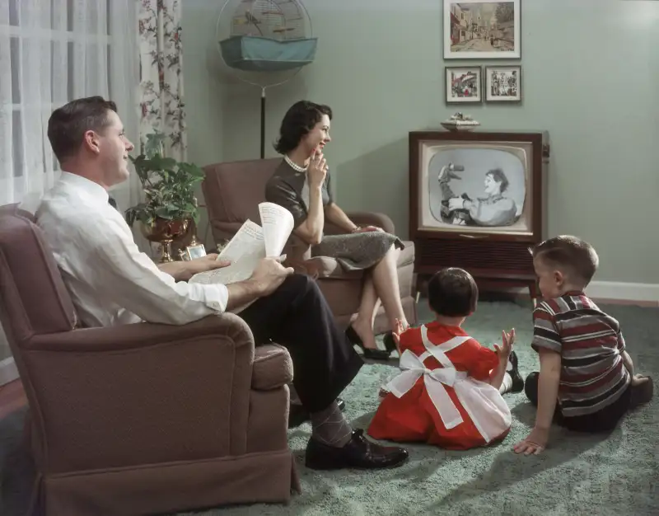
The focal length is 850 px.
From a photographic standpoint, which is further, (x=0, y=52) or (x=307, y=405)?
(x=0, y=52)

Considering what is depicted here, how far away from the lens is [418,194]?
13.6 ft

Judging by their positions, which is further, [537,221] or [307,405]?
[537,221]

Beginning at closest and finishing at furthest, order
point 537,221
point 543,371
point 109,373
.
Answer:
point 109,373
point 543,371
point 537,221

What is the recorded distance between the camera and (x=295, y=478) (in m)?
2.20

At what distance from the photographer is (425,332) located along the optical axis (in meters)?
2.57

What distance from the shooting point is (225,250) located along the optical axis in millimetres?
2389

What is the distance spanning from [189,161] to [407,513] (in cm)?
288

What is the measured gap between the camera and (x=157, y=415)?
6.63 ft

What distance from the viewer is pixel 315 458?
2.36 metres

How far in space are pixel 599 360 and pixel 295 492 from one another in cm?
100

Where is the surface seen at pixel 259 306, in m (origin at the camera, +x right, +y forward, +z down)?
(-0.18, 2.23, 0.13)

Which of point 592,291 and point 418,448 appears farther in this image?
point 592,291

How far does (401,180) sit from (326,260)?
4.76ft

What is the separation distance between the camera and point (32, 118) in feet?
10.3

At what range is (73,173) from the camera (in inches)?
82.7

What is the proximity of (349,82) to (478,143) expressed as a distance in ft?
3.00

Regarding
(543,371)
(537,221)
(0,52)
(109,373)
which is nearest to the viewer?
(109,373)

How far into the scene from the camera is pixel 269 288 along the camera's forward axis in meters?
2.18

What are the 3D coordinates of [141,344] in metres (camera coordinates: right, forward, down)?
(-0.43, 1.96, 0.20)

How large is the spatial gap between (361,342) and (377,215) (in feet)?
2.24

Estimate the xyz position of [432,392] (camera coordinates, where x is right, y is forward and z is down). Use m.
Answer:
(0.31, 2.53, 0.40)

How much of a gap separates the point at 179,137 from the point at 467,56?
5.03ft
